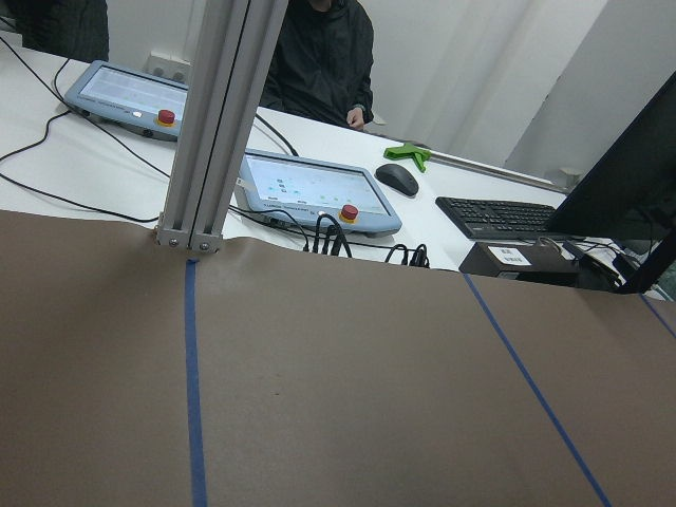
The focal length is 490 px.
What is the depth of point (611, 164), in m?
0.83
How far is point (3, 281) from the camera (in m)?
0.43
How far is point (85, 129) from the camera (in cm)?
85.3
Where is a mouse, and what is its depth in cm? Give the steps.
Location: (393, 174)
Opposite edges: (378, 167), (418, 188)
Size in the image = √((418 − 378)² + (188 − 167)²) = 45 px
Actual size ≈ 10.5 cm
Distance = focal length × actual size / size in the image = 490 × 10.5 / 45 = 114.3 cm
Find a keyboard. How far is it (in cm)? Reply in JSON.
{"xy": [482, 219], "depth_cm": 113.4}
